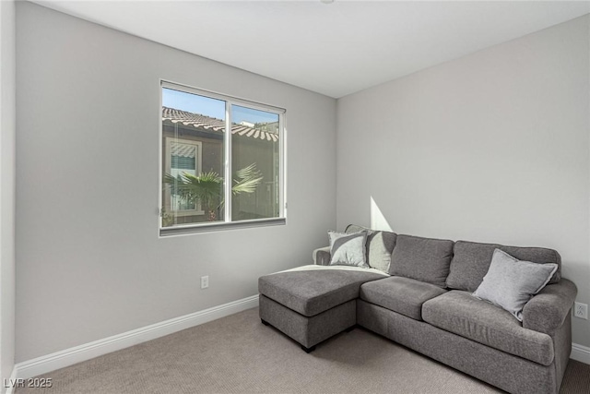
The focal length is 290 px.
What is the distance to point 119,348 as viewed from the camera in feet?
7.95

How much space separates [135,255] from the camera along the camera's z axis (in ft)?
8.29

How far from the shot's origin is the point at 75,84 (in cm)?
225

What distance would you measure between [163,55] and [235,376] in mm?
2745

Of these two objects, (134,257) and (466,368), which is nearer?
(466,368)

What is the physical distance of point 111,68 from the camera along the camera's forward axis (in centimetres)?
240

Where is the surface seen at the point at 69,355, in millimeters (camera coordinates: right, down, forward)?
(-1704, 1199, 2211)

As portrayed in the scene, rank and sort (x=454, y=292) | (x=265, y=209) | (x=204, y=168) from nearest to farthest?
(x=454, y=292), (x=204, y=168), (x=265, y=209)

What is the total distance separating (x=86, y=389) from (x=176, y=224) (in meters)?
1.37

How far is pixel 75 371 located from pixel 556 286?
355cm

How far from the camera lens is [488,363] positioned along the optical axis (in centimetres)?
193

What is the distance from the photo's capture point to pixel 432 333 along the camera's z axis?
2217mm

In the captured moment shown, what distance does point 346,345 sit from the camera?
2.48 m

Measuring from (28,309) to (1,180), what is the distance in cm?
100

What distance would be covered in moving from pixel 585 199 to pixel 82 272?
12.9ft

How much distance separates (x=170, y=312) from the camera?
2.73 metres

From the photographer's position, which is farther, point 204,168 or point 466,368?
point 204,168

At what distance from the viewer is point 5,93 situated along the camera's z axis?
5.83 feet

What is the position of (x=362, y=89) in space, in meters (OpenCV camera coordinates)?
(0.89, -1.41, 3.84)

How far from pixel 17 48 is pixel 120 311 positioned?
6.84ft

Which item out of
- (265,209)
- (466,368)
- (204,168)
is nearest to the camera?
(466,368)

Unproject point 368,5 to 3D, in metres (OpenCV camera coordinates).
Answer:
(0.53, -1.38, 2.12)
